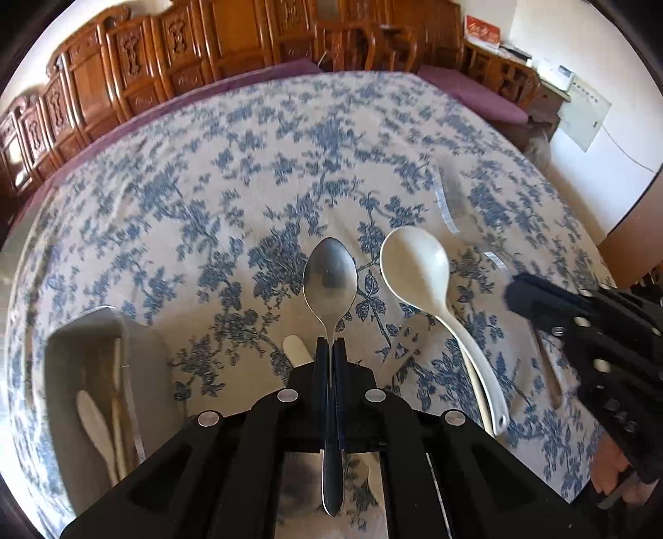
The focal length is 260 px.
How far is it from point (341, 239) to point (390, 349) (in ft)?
0.322

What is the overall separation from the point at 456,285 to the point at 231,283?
0.183 metres

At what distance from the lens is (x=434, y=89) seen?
1.361ft

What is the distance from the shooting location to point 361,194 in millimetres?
237

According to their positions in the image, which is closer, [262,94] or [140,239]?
[140,239]

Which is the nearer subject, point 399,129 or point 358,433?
point 358,433

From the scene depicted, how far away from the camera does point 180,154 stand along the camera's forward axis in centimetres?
28.6

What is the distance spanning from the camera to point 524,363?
159 mm

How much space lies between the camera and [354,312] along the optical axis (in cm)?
18.2

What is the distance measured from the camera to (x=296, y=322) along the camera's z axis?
17.8cm

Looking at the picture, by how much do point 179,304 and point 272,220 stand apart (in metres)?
0.110

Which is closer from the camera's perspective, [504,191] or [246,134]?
[504,191]

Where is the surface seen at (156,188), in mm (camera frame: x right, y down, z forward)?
(-223, -119, 253)

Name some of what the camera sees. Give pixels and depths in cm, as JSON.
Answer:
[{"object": "metal spoon", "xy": [330, 274], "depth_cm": 13.9}, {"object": "white spoon", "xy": [418, 269], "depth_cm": 18.1}, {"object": "flowered tablecloth", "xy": [257, 137], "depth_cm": 29.1}]

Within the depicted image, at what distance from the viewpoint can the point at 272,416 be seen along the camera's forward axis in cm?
6.8

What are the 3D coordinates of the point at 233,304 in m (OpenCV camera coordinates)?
(-0.075, 0.017, 0.183)

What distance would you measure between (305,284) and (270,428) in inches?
3.40

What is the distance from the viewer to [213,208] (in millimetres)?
230
